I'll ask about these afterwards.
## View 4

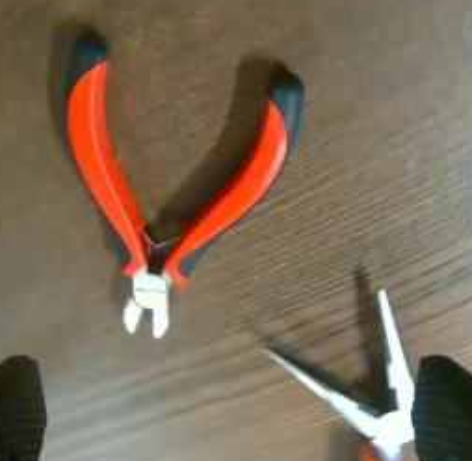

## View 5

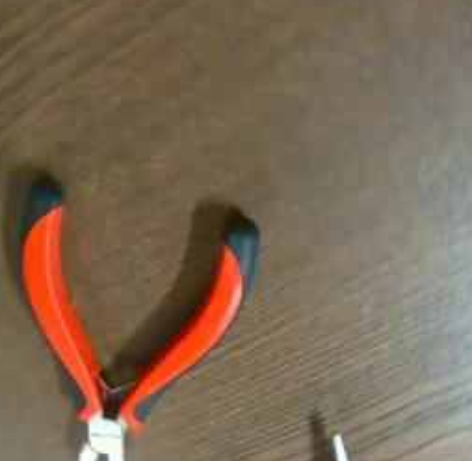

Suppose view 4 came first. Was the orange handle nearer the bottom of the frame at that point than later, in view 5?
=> no
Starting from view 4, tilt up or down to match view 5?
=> up
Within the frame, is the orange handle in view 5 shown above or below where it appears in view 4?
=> below
